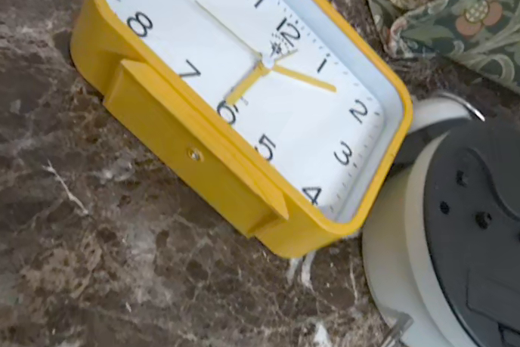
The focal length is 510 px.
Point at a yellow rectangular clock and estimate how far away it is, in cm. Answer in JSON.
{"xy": [222, 58], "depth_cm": 22.5}
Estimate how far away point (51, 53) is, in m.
0.220
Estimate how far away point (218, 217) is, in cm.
23.5
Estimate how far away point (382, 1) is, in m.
0.324
